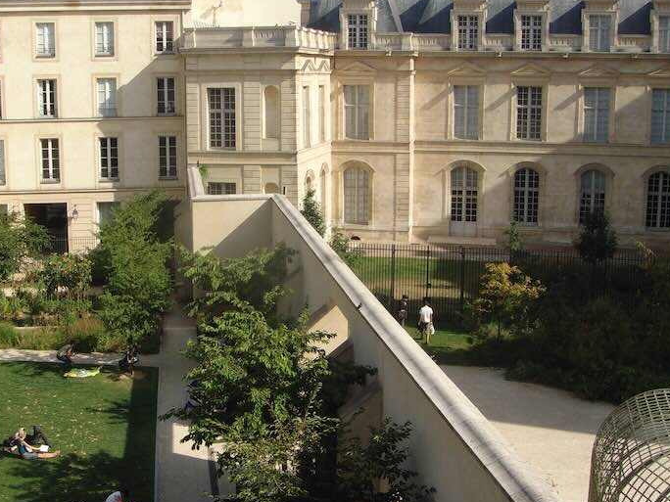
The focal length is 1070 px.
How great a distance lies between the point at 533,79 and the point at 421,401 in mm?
29816

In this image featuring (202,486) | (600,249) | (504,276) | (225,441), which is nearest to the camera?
(225,441)

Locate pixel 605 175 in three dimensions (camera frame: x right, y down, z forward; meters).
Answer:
(10.02, -2.79, 40.36)

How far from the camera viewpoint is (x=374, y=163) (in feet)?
134

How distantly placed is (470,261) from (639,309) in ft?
32.9

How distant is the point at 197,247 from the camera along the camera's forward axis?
1060 inches

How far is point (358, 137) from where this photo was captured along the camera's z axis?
4067 cm

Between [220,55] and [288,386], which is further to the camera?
[220,55]

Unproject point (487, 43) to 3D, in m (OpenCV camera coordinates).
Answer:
(5.57, -7.62, 39.73)

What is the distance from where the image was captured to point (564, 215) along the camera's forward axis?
40581mm

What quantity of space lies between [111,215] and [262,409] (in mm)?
25207

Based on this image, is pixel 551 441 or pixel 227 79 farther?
pixel 227 79

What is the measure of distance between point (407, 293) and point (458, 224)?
1095 centimetres

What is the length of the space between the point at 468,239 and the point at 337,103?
7.13 m

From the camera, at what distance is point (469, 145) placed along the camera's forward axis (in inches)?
1598

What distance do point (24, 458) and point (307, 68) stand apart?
20.5m

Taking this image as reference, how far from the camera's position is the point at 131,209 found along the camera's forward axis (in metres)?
33.2

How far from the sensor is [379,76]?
40.0m

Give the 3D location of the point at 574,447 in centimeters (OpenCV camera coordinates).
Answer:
(441, 364, 2004)

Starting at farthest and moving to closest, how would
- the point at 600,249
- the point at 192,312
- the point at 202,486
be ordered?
the point at 600,249 → the point at 192,312 → the point at 202,486

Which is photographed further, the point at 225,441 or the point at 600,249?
the point at 600,249

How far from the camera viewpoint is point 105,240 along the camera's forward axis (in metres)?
30.1

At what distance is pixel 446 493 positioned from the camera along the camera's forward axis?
10893 mm
